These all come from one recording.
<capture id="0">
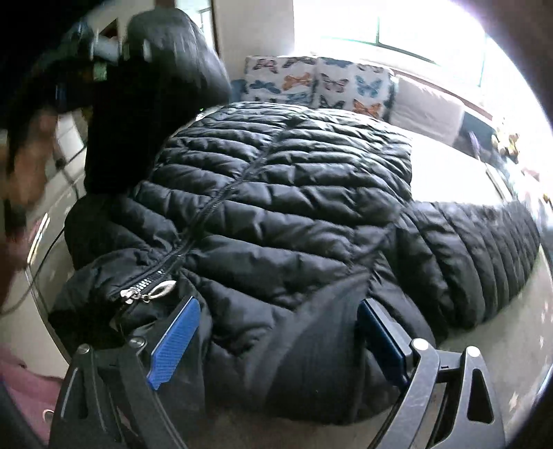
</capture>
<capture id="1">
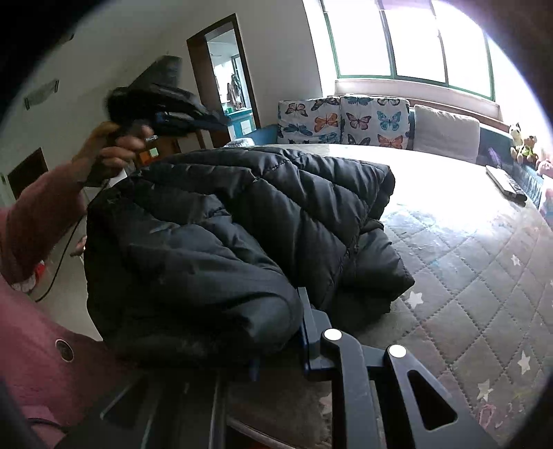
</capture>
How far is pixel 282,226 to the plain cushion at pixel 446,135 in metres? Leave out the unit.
1.906

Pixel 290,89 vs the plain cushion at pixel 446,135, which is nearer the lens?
plain cushion at pixel 446,135

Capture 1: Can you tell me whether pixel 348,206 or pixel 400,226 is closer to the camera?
pixel 348,206

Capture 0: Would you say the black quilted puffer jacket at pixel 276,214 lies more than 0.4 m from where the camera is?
no

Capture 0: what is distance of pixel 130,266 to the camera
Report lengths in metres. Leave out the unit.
0.151

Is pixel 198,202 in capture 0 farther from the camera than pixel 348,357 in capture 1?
yes

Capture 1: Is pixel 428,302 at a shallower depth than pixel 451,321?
no

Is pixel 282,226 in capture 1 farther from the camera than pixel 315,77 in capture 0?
no

